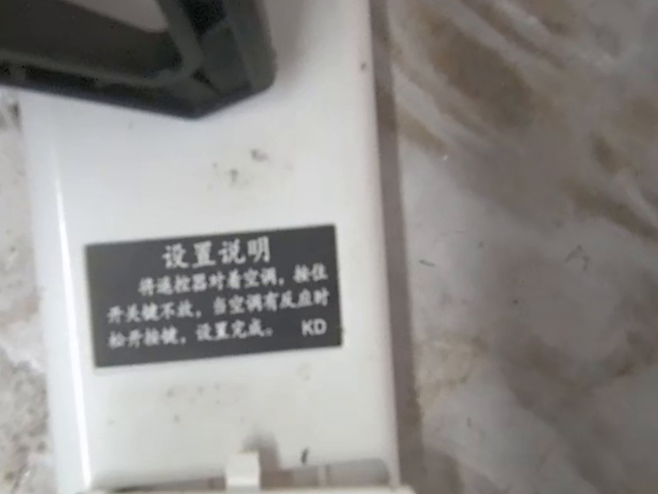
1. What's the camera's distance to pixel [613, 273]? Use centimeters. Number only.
12.7
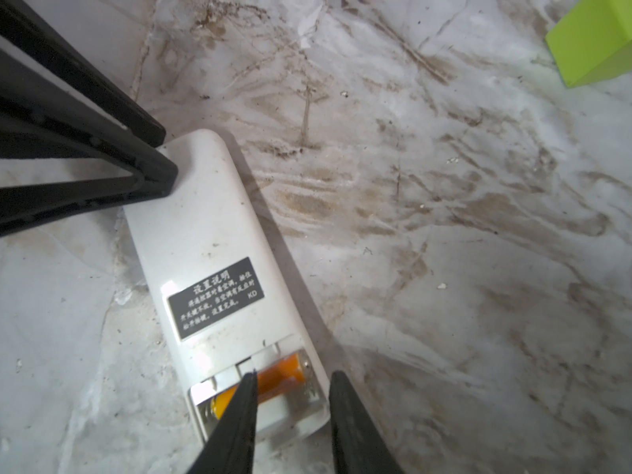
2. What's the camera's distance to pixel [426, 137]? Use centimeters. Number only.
14.1
